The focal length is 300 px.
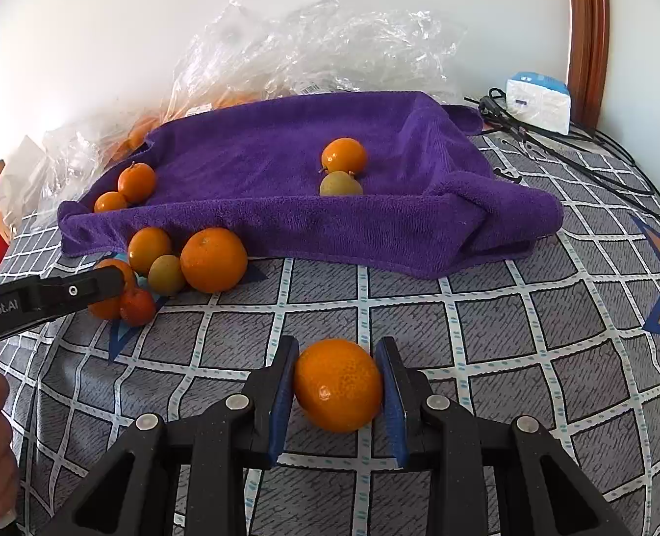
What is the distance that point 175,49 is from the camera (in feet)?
1.216

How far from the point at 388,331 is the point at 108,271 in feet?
0.506

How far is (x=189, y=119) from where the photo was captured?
1.062 ft

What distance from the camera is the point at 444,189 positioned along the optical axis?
5.53 inches

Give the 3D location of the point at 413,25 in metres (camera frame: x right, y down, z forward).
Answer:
(0.098, -0.291, 0.267)

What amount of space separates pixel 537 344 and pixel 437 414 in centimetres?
8.1

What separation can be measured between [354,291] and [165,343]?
10.8cm

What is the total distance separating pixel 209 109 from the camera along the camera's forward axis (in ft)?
1.169

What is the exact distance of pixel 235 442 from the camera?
2.55 inches

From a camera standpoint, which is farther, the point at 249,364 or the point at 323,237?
the point at 323,237

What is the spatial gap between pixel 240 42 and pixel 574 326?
1.625 feet

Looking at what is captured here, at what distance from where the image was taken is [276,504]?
0.285 ft

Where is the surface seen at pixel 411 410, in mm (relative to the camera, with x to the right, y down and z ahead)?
(22, 39, 74)

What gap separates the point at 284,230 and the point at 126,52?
1.829 ft

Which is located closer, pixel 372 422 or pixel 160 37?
pixel 372 422

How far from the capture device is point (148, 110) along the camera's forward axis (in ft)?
1.296

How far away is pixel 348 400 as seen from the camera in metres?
0.091

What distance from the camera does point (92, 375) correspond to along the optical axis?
13.2cm

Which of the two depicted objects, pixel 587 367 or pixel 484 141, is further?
pixel 484 141

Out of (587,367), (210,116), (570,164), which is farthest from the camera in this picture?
(210,116)

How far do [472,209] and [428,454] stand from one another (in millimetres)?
113

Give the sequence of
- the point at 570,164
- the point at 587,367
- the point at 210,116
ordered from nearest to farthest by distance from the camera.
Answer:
the point at 587,367 → the point at 570,164 → the point at 210,116

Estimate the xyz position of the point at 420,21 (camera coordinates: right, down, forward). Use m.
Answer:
(0.105, -0.292, 0.257)
